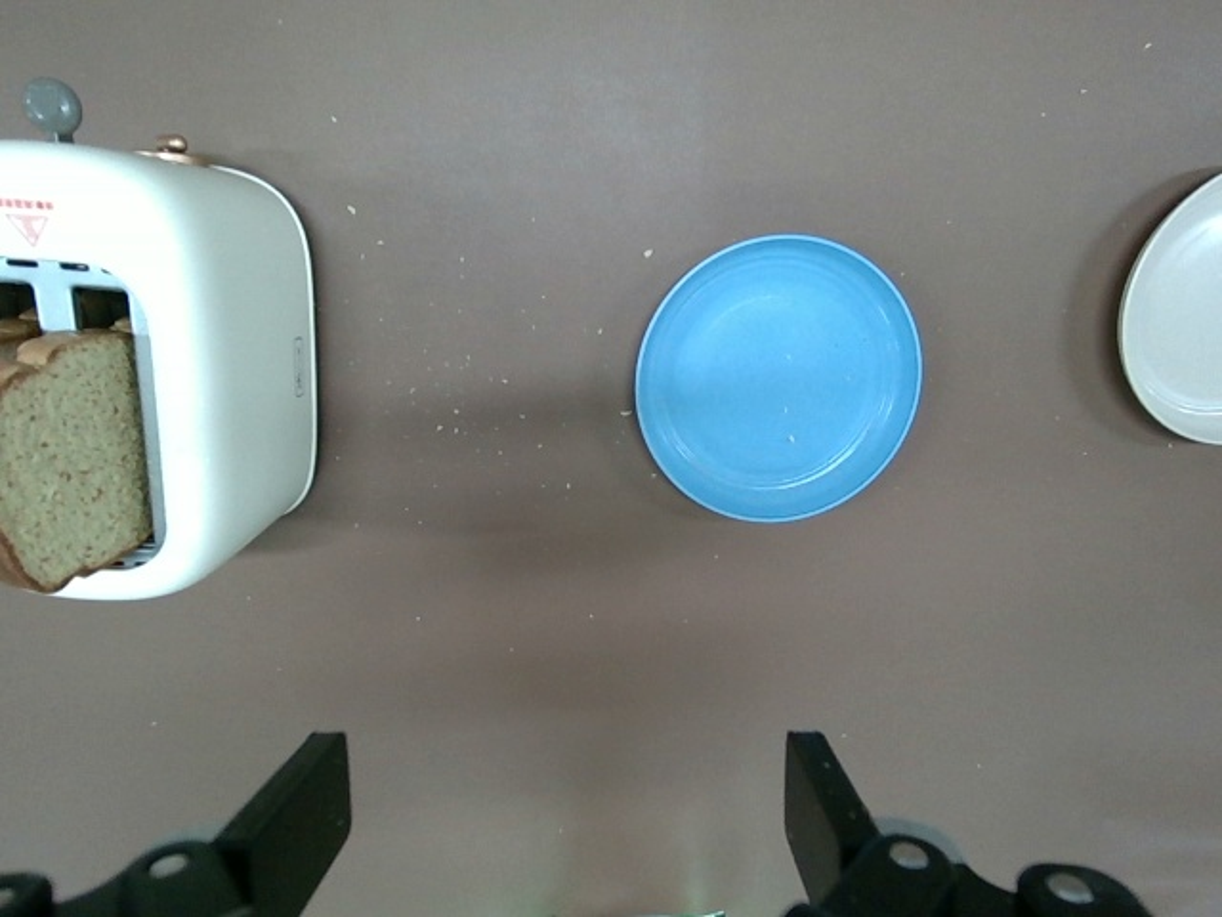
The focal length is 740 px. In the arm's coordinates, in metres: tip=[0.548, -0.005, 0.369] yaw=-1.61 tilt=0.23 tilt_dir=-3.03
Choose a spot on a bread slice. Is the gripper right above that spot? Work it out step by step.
Bread slice: pixel (73, 469)
Spot straight below the gripper: (582, 390)
Error right in the image ≈ -0.226 m
Error up in the image ≈ 0.013 m (measured parallel to the ground, though from here the point appears below the landing spot)
Image right, in the arm's axes = (cos(yaw), sin(yaw)) = (cos(-1.61), sin(-1.61)) = (-0.039, -0.999)
Image up, in the arm's axes = (-sin(yaw), cos(yaw)) = (0.999, -0.039)
Move = error right * image right + error up * image up = -0.226 * (-0.039, -0.999) + 0.013 * (0.999, -0.039) = (0.022, 0.225) m
Target = tip + move = (0.548, -0.005) + (0.022, 0.225) = (0.570, 0.220) m
Distance to move = sqrt(0.022^2 + 0.225^2) = 0.226 m
Lined up (within 0.02 m)? 0.226 >= 0.02, so no
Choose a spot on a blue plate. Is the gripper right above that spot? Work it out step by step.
Blue plate: pixel (778, 367)
Spot straight below the gripper: (582, 390)
Error right in the image ≈ 0.138 m
Error up in the image ≈ 0.012 m
Image right, in the arm's axes = (cos(yaw), sin(yaw)) = (cos(-1.61), sin(-1.61)) = (-0.039, -0.999)
Image up, in the arm's axes = (-sin(yaw), cos(yaw)) = (0.999, -0.039)
Move = error right * image right + error up * image up = 0.138 * (-0.039, -0.999) + 0.012 * (0.999, -0.039) = (0.007, -0.138) m
Target = tip + move = (0.548, -0.005) + (0.007, -0.138) = (0.555, -0.143) m
Distance to move = sqrt(0.007^2 + (-0.138)^2) = 0.138 m
Lined up (within 0.02 m)? 0.138 >= 0.02, so no
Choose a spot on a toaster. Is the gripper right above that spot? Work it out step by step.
Toaster: pixel (167, 239)
Spot straight below the gripper: (582, 390)
Error right in the image ≈ -0.184 m
Error up in the image ≈ 0.109 m
Image right, in the arm's axes = (cos(yaw), sin(yaw)) = (cos(-1.61), sin(-1.61)) = (-0.039, -0.999)
Image up, in the arm's axes = (-sin(yaw), cos(yaw)) = (0.999, -0.039)
Move = error right * image right + error up * image up = -0.184 * (-0.039, -0.999) + 0.109 * (0.999, -0.039) = (0.116, 0.180) m
Target = tip + move = (0.548, -0.005) + (0.116, 0.180) = (0.664, 0.175) m
Distance to move = sqrt(0.116^2 + 0.180^2) = 0.214 m
Lined up (within 0.02 m)? 0.214 >= 0.02, so no
